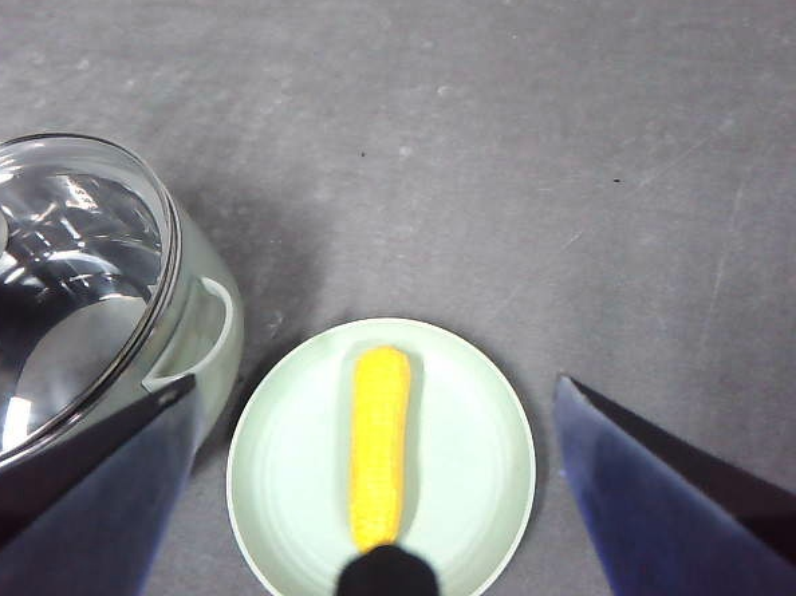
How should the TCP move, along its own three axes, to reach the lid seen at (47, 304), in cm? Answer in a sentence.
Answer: The hand-frame displacement from the fingertips to the lid seen at (47, 304) is 26.1 cm to the left, 12.6 cm down and 32.5 cm forward.
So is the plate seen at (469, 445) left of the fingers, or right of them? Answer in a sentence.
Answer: Compared with the jaws, the plate seen at (469, 445) is off to the right.
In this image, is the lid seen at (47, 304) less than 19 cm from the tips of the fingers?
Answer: No
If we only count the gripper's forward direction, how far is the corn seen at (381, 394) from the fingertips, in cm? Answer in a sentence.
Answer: Only counting the approach direction, the corn seen at (381, 394) is forward of the fingertip plane by 22.5 cm.
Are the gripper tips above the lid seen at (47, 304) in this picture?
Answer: No.
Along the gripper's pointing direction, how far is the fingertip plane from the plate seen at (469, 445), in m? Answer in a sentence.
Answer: Projected onto the approach axis, the distance from the fingertips to the plate seen at (469, 445) comes to 0.222 m.
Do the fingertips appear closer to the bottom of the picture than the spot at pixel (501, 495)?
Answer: No.
